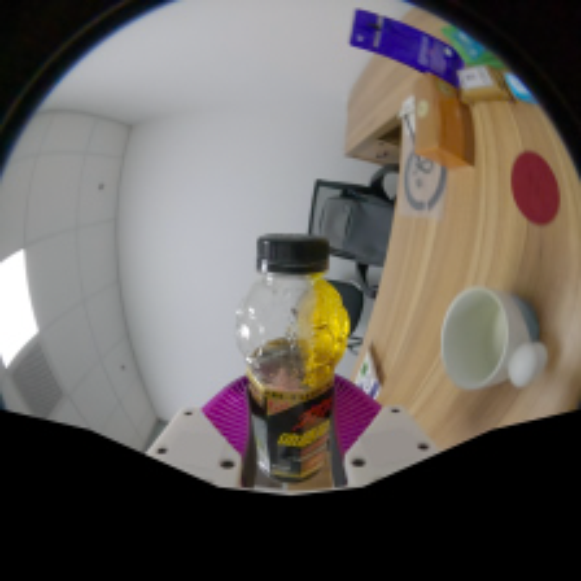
the wooden table at (429, 273) depth (metres)	0.3
lens-to-white wall at (156, 182) distance (metres)	1.5
Euclidean distance the wooden table at (429, 273) to the white wall at (156, 182) (metres)	1.9
pixel (169, 125) camera depth (metres)	1.3
